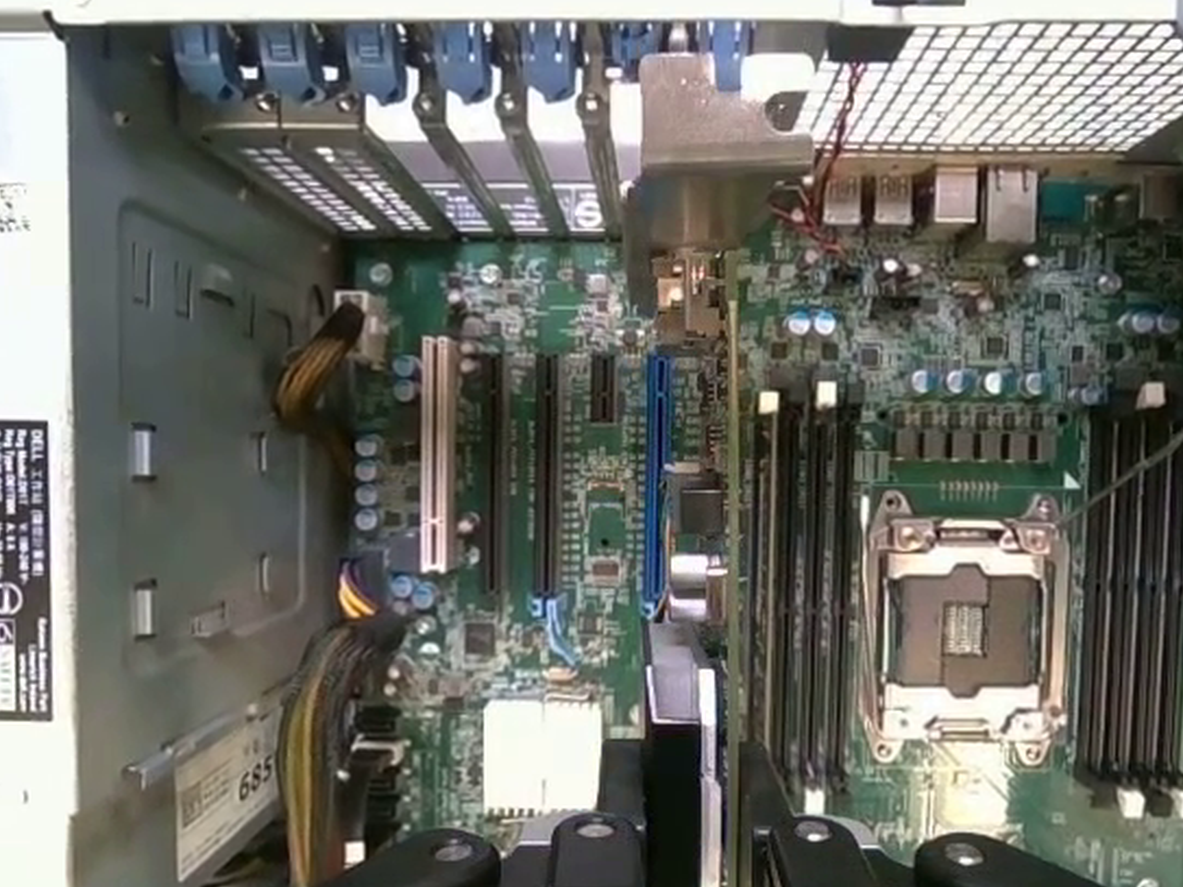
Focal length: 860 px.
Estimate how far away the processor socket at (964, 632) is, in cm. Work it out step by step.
True span ≈ 8.3 cm
Endpoints: (962, 740), (968, 520)
Span in pixels = sqrt((968 - 962)^2 + (740 - 520)^2) = 220 px
Distance from the camera = focal length * true span / span in pixels = 860 * 8.3 / 220 = 32.4 cm
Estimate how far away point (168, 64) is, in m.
0.206
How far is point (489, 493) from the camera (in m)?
0.320
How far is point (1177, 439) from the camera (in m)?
0.310
